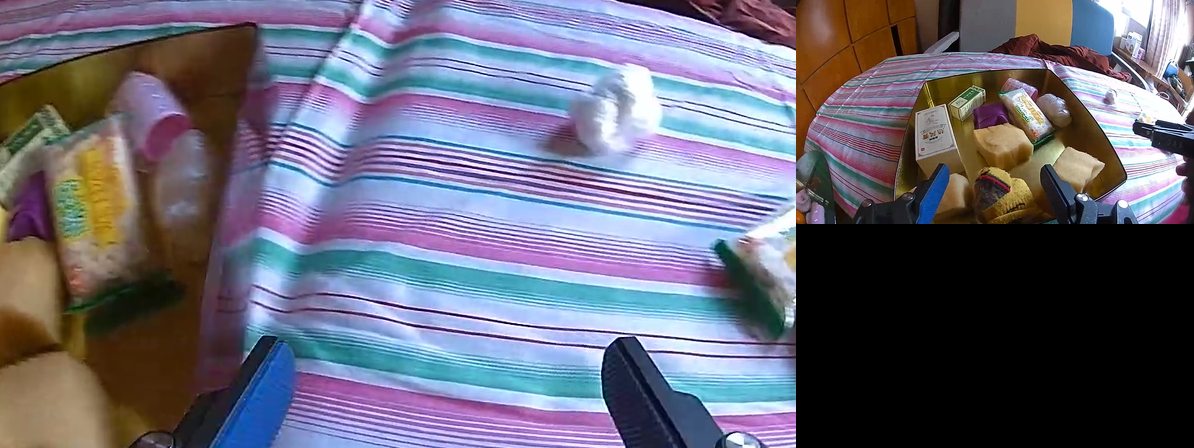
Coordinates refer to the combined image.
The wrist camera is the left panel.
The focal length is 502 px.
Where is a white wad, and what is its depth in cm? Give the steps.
Pixel: (614, 109)
Endpoints: (595, 83), (640, 140)
Apparent size = sqrt((640 - 595)**2 + (140 - 83)**2) = 73 px
Actual size ~ 4.1 cm
Distance = focal length * actual size / apparent size = 502 * 4.1 / 73 = 28.2 cm
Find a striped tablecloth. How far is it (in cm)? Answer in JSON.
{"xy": [459, 248], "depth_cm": 23.6}
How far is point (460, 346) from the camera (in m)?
0.205
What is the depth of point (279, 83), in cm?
31.1
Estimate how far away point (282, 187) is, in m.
0.257
